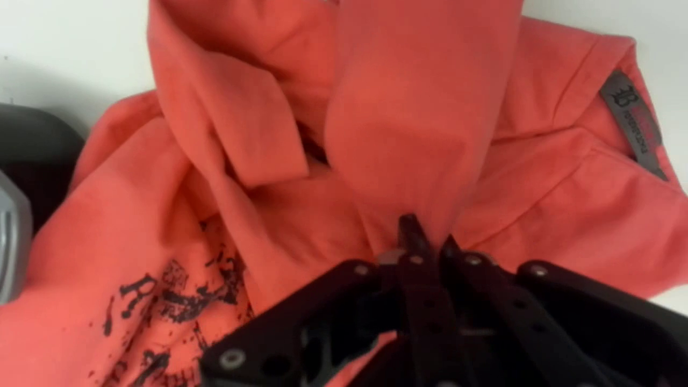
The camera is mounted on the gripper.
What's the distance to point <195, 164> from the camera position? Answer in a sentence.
That's 18.1 centimetres.
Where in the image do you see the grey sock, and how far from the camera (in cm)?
I can't answer that: there isn't a grey sock in the photo.
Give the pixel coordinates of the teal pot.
I don't see a teal pot.
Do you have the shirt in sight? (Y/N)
Y
